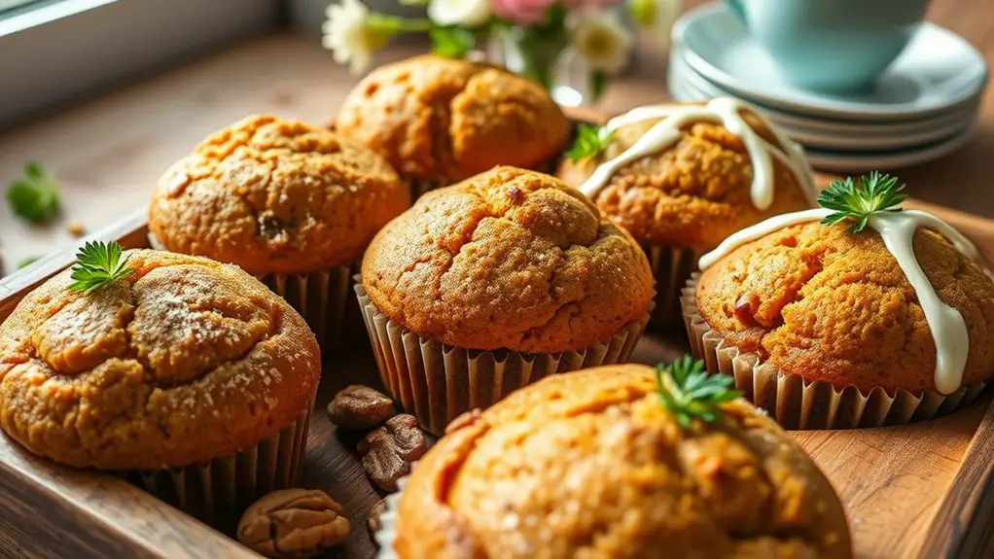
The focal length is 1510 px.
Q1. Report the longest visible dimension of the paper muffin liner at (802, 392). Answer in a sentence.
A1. I'd put the paper muffin liner at (802, 392) at 7.1 cm.

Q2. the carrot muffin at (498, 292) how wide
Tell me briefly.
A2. Roughly 7.0 cm.

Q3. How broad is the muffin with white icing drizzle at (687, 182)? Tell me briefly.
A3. About 7.0 cm, judging by the image.

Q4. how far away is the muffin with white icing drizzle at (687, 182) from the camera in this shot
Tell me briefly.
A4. Estimated at 41.9 cm.

